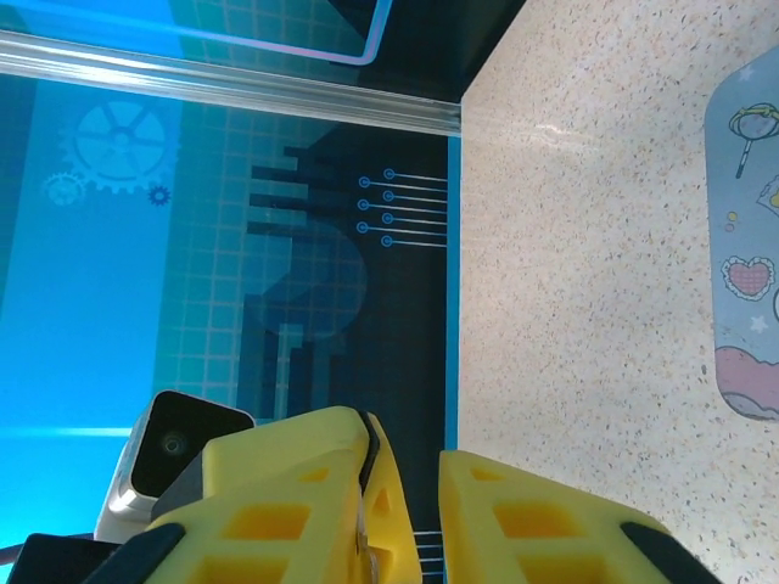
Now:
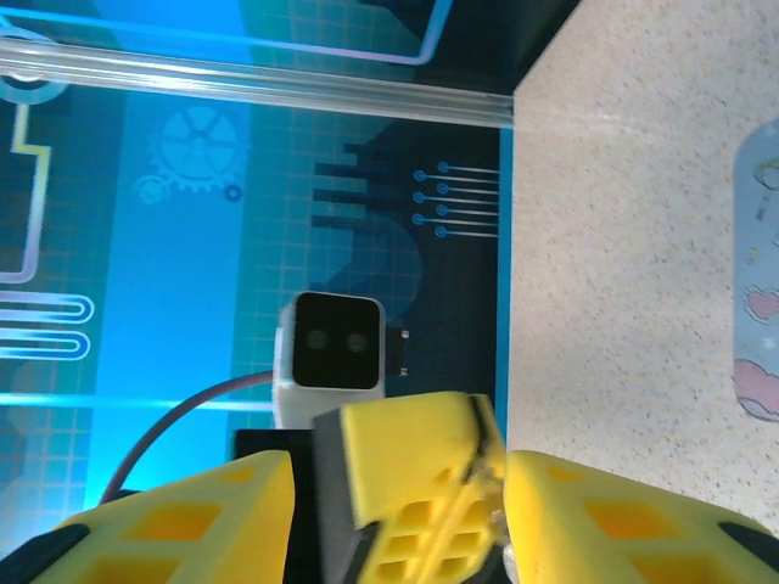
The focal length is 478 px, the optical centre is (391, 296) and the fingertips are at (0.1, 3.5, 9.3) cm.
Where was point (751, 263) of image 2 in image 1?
[731, 230]
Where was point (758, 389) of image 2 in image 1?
[747, 382]
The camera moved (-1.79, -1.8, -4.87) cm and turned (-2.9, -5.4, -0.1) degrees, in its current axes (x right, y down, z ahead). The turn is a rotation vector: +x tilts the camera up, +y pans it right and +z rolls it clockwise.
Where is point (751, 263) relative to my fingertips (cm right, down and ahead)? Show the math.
In image 1: (731, 230)
Lens distortion: small
Corrected for the turn = (731, 230) rotated by (2.9, 5.4, 0.1) degrees = (808, 200)
Shift in y = 200 - 263 = -63 px
Pixels from centre = 200 - 296 = -96 px
Depth = (focal length × move down - pixels from centre × move ahead) / shift = (478 × (-1.8) - (-96) × (-4.87)) / (-63) = (-860.4 - 467.52) / (-63) = -1327.92 / (-63) = 21.1 cm
Right of the camera ≈ 16.1 cm
Down from the camera ≈ -1.5 cm
From the fingertips = (right, down, depth) - fingertips = (16.1, -1.5, 21.1) - (0.1, 3.5, 9.3) = (16.0, -5.0, 11.8) cm
Between the fingers? no
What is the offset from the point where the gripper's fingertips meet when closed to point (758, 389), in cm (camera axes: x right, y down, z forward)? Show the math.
In image 1: (747, 382)
Lens distortion: small
Corrected for the turn = (747, 382) rotated by (2.9, 5.4, 0.1) degrees = (819, 364)
Shift in x = 819 - 758 = 61 px
Pixels from centre = 819 - 391 = 428 px
Depth = (focal length × move right - pixels from centre × move ahead) / shift = (478 × (-1.79) - 428 × (-4.87)) / 61 = (-855.62 - (-2084.36)) / 61 = 1228.74 / 61 = 20.1 cm
Right of the camera ≈ 15.7 cm
Down from the camera ≈ 4.0 cm
From the fingertips = (right, down, depth) - fingertips = (15.7, 4.0, 20.1) - (0.1, 3.5, 9.3) = (15.6, 0.5, 10.8) cm
Between the fingers? no
